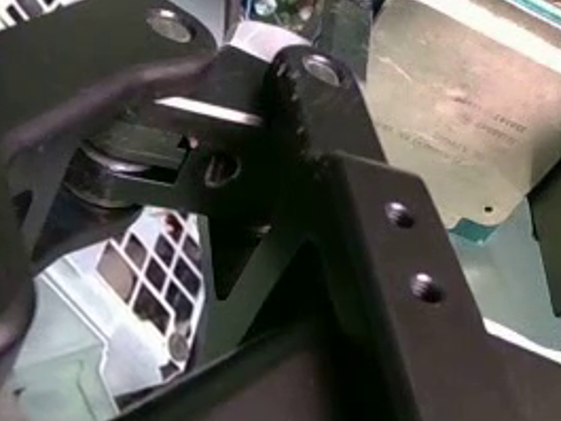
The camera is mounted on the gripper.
Tell me the distance from the viewpoint to the cpu at <479, 98>. Report lengths in cm.
Answer: Approx. 14.5 centimeters
what's the real distance the cpu at <479, 98> to the spot at <193, 136>
Report lengths in cm.
Answer: Approx. 5.7 centimeters
Can you tell how far the spot at <280, 303> is from the camera (cm)?
Answer: Approx. 10.1 centimeters
What distance separates the spot at <15, 53> from the camera (cm)?
Answer: Approx. 9.6 centimeters
